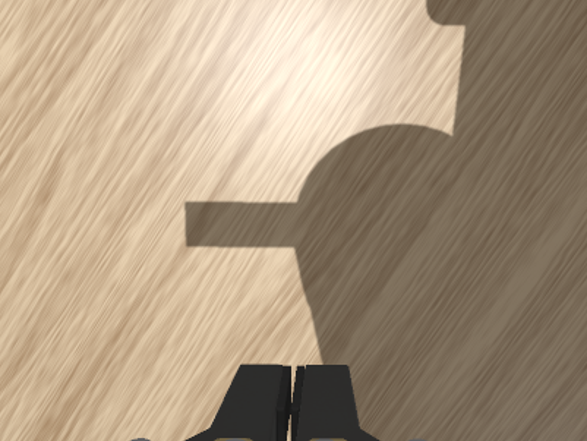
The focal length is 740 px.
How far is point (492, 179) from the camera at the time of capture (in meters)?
0.423

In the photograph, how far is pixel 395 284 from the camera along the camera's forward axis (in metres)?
0.442

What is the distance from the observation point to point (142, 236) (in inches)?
17.42

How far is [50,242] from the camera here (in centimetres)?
44.6

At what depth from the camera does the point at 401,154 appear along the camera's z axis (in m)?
0.422

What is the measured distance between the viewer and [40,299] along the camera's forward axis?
455 millimetres

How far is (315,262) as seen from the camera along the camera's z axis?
441 mm

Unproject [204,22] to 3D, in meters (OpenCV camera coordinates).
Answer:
(-0.049, -0.109, 0.411)

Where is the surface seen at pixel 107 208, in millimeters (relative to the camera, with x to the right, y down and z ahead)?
(-105, -7, 439)

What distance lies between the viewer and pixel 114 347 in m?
0.460

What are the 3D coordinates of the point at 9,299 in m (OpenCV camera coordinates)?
(-0.163, 0.045, 0.456)

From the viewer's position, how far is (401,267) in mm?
439
